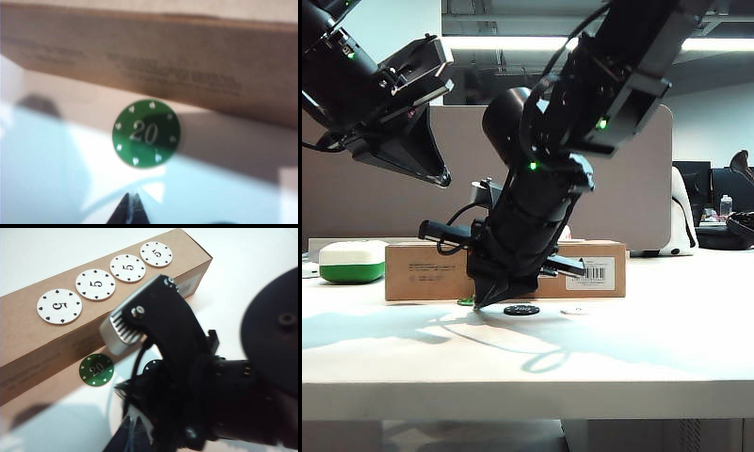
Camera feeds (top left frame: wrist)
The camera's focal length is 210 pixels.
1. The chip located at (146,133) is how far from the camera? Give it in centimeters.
11.5 centimetres.
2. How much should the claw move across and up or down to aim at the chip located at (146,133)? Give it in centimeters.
Right: 0.5 centimetres; up: 1.1 centimetres.
